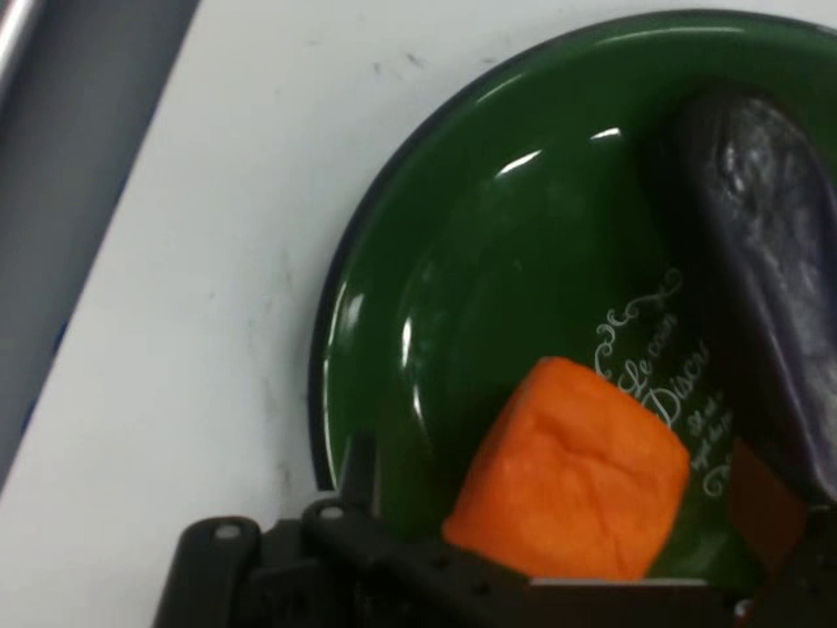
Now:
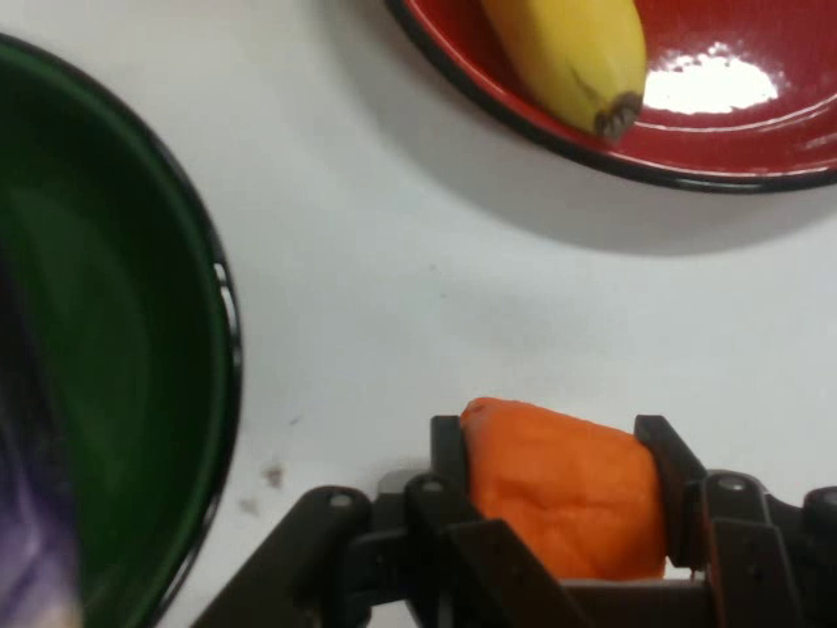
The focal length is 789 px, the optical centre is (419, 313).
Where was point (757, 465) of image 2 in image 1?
out of view
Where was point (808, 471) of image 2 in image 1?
out of view
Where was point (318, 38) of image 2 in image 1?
out of view
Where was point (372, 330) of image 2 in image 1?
out of view
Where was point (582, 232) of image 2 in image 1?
out of view
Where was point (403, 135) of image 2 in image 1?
out of view
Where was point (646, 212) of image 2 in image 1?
out of view
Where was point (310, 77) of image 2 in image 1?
out of view
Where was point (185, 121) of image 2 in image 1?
out of view
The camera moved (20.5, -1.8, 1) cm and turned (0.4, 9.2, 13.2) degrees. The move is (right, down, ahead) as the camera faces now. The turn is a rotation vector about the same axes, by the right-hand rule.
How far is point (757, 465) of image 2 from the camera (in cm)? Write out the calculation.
In image 1: out of view, so can't triangulate
Depth by eye ≈ 25.9 cm
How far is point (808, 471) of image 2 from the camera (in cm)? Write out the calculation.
In image 1: out of view, so can't triangulate
Depth by eye ≈ 26.0 cm
